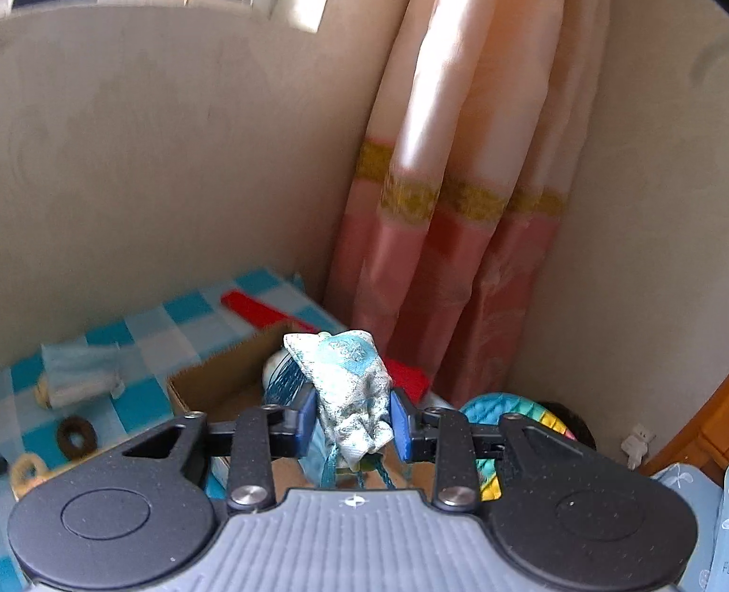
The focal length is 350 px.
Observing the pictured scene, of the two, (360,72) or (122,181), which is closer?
(122,181)

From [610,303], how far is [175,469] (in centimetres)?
99.6

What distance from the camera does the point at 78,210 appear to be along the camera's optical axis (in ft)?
0.834

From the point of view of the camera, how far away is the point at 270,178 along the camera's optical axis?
0.438 metres

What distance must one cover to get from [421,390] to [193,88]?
1.315 feet

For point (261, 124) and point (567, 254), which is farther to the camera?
point (567, 254)

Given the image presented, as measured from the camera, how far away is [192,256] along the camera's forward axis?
0.407m

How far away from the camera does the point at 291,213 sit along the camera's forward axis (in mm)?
506

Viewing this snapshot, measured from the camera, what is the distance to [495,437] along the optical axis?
0.084m

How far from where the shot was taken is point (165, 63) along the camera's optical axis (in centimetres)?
24.2

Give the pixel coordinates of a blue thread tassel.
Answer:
(286, 380)

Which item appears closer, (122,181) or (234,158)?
(122,181)

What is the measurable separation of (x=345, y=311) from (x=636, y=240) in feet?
2.443

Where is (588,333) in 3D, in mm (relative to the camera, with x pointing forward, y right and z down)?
(831, 625, 95)

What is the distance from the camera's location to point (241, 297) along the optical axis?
0.433 m

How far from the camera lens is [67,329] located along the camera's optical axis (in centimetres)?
29.7

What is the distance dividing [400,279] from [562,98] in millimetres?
440

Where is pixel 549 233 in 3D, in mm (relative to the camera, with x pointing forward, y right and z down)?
(781, 460, -160)
